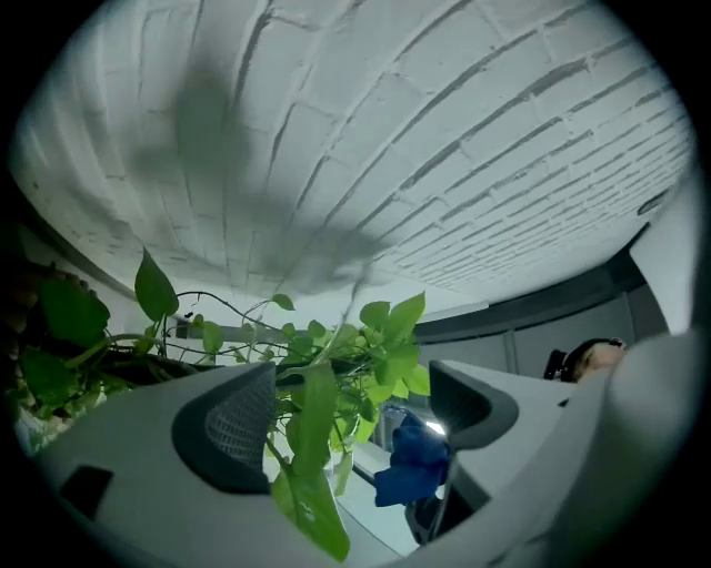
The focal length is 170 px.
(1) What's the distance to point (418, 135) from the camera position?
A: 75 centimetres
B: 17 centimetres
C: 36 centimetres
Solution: B: 17 centimetres
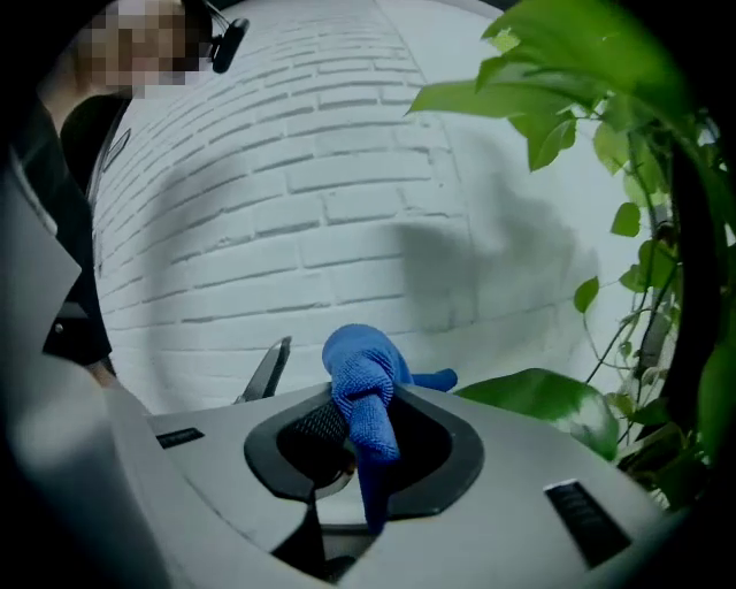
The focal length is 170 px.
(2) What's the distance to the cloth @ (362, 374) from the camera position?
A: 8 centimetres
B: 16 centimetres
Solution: A: 8 centimetres
